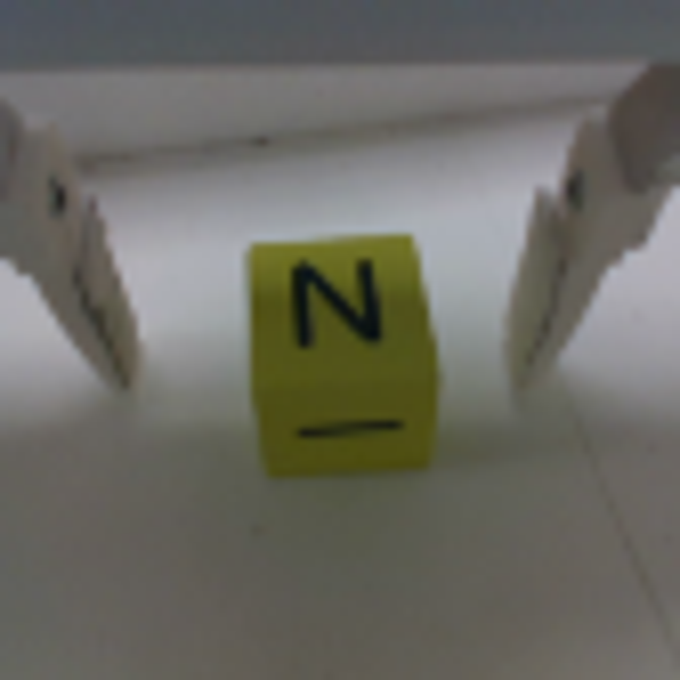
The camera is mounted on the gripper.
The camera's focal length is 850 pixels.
Question: Could you estimate how far the yellow block at pixel [344, 352] is from the camera? Measure in cm. Use a full sentence.
Answer: The yellow block at pixel [344, 352] is at a depth of 14.9 centimetres.

Question: Please estimate how far the yellow block at pixel [344, 352] lies from the spot at [303, 416]. Measure in cm. Use a full sentence.
Answer: The yellow block at pixel [344, 352] and the spot at [303, 416] are 1.5 centimetres apart.

Question: What's the front-to-back distance from the spot at [627, 603] to the spot at [659, 335], relative to the camera? Measure in cm. Use a full sentence.
Answer: Measured from the camera, the spot at [659, 335] sits behind the spot at [627, 603] by 3.8 centimetres.

